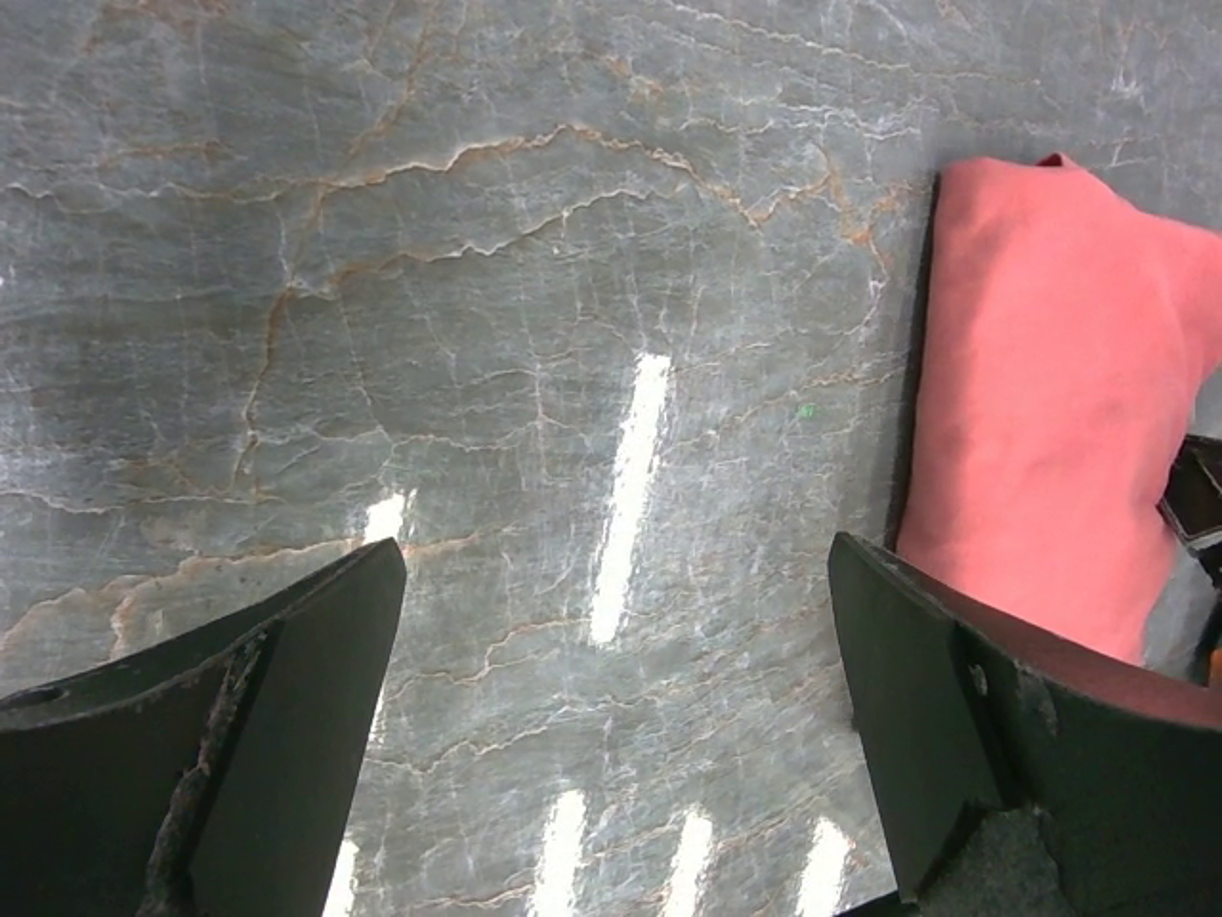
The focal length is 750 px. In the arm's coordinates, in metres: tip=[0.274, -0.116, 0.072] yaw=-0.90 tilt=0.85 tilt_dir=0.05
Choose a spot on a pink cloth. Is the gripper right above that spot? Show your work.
Pink cloth: at (1075, 333)
Going straight down, the gripper lands at: (485, 486)
Error right in the picture ~ 0.233 m
Error up in the picture ~ 0.033 m
Picture right, in the arm's axes = (cos(yaw), sin(yaw)) = (cos(-0.90), sin(-0.90)) = (0.622, -0.783)
Picture up, in the arm's axes = (-sin(yaw), cos(yaw)) = (0.783, 0.622)
Move = error right * picture right + error up * picture up = 0.233 * (0.622, -0.783) + 0.033 * (0.783, 0.622) = (0.171, -0.162) m
Target = tip + move = (0.274, -0.116) + (0.171, -0.162) = (0.445, -0.278) m
Length of the move = sqrt(0.171**2 + (-0.162)**2) = 0.236 m
Lined up (within 0.02 m)? 0.236 >= 0.02, so no
